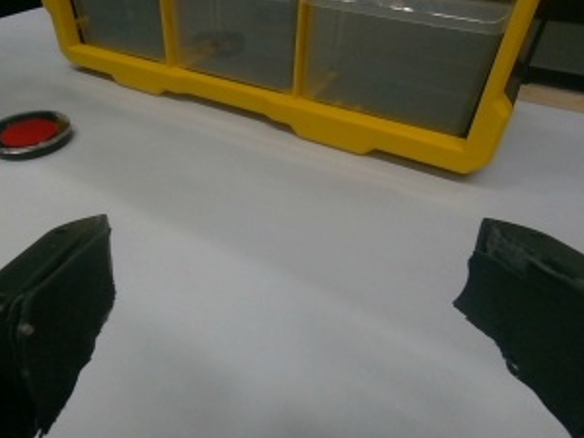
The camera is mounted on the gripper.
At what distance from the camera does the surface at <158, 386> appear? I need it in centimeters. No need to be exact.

Depth: 17 centimeters.

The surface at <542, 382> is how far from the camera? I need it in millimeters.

Its depth is about 80 millimeters.

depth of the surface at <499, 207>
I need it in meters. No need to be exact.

Somewhere near 0.27 meters.

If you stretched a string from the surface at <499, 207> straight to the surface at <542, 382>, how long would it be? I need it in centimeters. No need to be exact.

I'd say 21 centimeters.

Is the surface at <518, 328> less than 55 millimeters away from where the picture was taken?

No.

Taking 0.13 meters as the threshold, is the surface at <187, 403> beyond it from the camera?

Yes.

